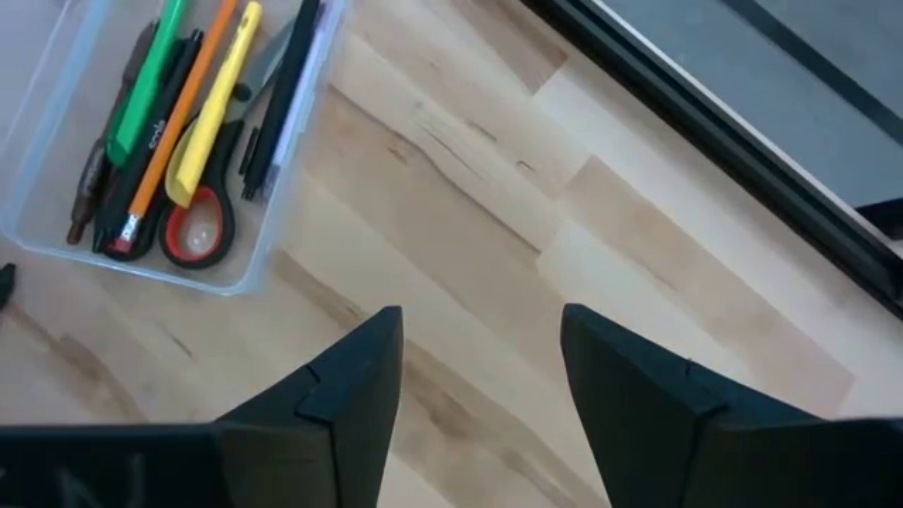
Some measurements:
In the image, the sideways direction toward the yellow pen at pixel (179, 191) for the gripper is left.
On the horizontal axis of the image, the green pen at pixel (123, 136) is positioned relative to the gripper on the left.
